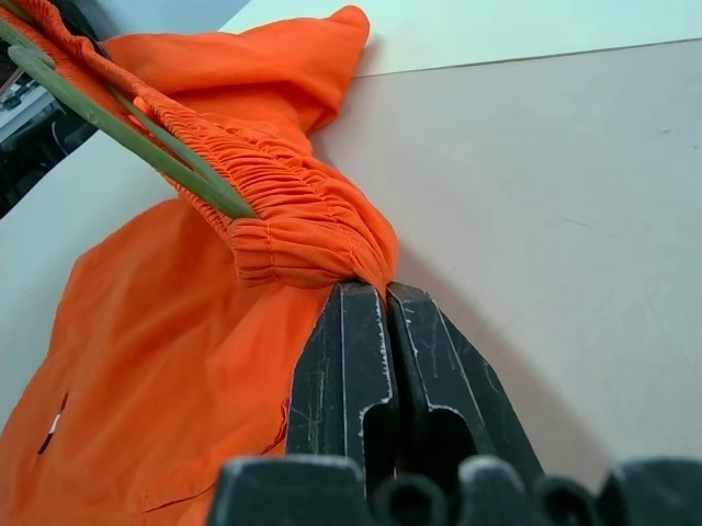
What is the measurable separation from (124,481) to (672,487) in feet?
0.63

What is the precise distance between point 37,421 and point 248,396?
5.57 inches

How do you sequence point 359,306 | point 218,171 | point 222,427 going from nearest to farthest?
point 359,306 < point 218,171 < point 222,427

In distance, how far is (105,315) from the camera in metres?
0.24

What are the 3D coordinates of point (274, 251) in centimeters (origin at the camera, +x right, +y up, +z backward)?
(-1.5, 0.2, -9.5)

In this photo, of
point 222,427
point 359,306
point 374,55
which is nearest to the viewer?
point 359,306

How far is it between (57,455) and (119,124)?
16.9cm

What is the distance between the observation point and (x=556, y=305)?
0.15m

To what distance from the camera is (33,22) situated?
0.527 feet

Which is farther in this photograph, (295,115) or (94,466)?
(295,115)

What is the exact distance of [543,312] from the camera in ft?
0.49

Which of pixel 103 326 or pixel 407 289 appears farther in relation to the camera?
pixel 103 326

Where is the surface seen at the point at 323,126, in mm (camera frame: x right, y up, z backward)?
(-16, 94, -302)

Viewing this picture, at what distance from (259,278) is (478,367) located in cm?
5.5

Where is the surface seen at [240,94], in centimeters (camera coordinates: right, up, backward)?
(-6.0, 9.5, -24.7)

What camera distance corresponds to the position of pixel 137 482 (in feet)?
0.56

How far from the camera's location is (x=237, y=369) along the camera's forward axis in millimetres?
171

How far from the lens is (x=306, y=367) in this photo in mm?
65

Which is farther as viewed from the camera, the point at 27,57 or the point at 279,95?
the point at 279,95

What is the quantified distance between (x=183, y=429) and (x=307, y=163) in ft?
0.41

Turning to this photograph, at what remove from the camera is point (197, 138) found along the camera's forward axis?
127mm

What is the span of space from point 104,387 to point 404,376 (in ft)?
0.65

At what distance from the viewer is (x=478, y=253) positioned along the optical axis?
6.99 inches
